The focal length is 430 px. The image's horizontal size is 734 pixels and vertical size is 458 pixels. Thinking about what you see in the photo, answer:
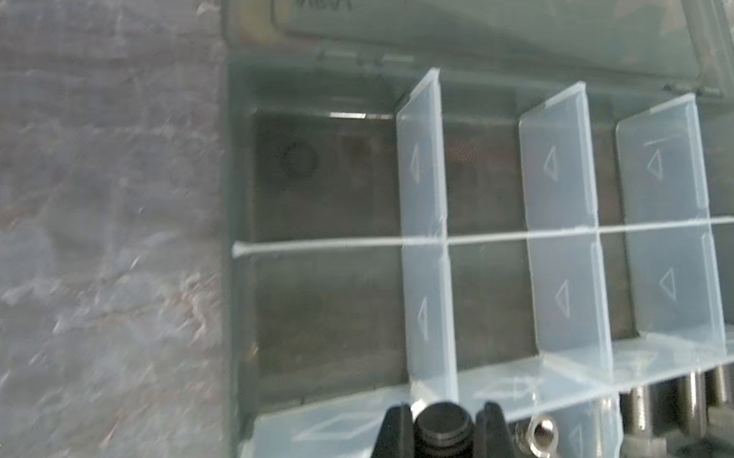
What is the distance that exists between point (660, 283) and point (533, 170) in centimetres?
9.6

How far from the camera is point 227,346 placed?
0.189 meters

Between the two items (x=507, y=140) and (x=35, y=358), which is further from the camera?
(x=507, y=140)

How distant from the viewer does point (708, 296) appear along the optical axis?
7.47 inches

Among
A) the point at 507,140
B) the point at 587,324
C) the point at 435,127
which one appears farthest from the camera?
the point at 507,140

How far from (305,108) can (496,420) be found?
159mm

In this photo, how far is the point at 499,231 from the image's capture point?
0.729ft

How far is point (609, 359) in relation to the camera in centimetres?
17.0

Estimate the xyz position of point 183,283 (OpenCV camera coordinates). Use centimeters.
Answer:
(-7.4, 2.0, 19.7)

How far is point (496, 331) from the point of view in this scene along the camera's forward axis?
0.722ft

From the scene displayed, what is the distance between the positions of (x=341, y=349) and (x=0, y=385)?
12.1 centimetres

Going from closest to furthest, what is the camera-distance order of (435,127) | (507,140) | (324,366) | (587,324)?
1. (435,127)
2. (587,324)
3. (324,366)
4. (507,140)

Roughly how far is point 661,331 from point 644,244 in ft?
0.152

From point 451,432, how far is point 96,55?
0.652 feet

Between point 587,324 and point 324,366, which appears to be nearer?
point 587,324

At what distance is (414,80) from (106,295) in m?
0.147

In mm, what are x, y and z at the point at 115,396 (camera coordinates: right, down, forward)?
(-94, 60, 191)

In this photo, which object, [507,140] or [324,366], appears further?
[507,140]

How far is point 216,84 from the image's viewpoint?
0.202m

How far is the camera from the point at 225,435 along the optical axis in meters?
0.197

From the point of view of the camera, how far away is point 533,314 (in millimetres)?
223

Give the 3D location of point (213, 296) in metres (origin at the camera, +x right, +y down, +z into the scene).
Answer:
(-0.063, 0.026, 0.199)

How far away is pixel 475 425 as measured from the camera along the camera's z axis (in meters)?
0.081
